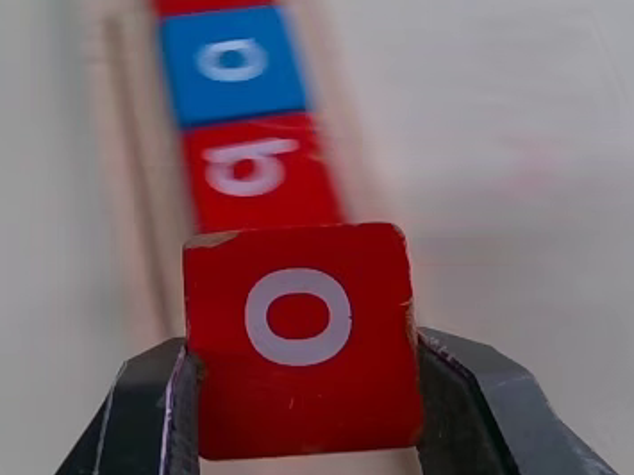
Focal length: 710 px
For the blue block, the width is 0.031 m.
